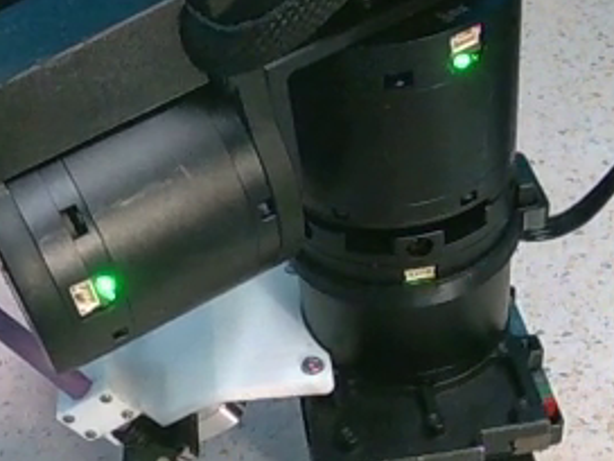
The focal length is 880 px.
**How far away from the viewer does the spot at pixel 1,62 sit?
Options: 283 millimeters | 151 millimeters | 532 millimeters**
151 millimeters

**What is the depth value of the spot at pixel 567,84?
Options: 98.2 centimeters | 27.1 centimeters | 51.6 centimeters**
51.6 centimeters

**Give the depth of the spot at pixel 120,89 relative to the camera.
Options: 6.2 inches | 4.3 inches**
6.2 inches

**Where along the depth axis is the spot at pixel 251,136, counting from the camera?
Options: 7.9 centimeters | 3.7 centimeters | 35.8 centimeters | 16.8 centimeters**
16.8 centimeters

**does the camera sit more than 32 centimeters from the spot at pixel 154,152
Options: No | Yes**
No

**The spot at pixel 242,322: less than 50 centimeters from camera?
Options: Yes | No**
Yes

